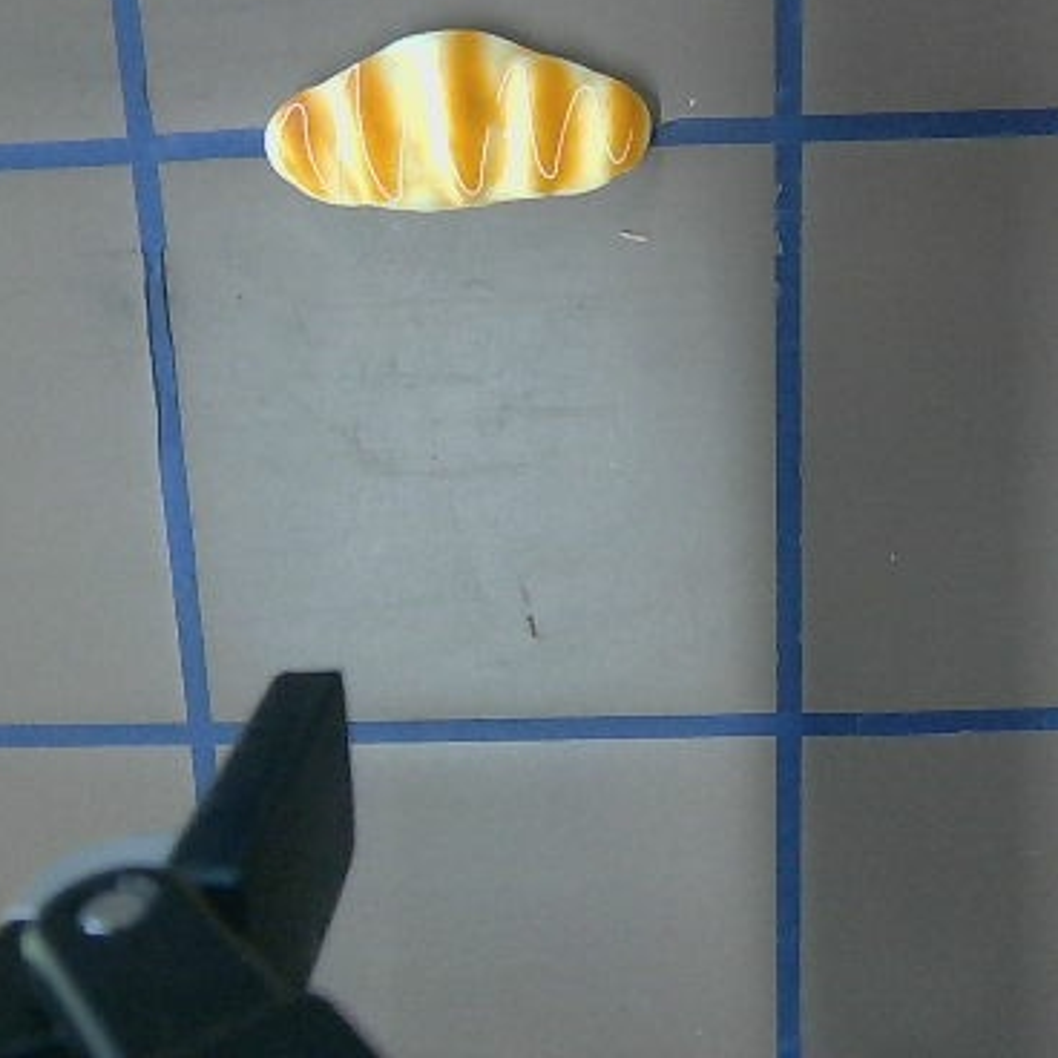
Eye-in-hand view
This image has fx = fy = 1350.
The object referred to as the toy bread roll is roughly 13.3 cm long.
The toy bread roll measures 6.2 cm across.
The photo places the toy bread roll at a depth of 46.9 cm.
